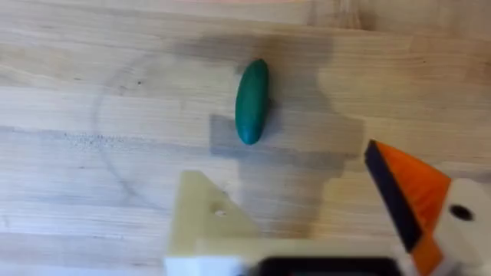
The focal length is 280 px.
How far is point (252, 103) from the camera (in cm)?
28.6
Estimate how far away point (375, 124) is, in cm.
32.1
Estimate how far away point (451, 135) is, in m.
0.324
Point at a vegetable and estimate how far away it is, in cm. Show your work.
Position in the image: (252, 101)
Edge pixels: (245, 143), (259, 59)
Size in pixels = √((259 - 245)² + (143 - 59)²) = 85 px
Actual size ≈ 8.9 cm
Depth = focal length · actual size / size in pixels = 280 · 8.9 / 85 = 29.3 cm
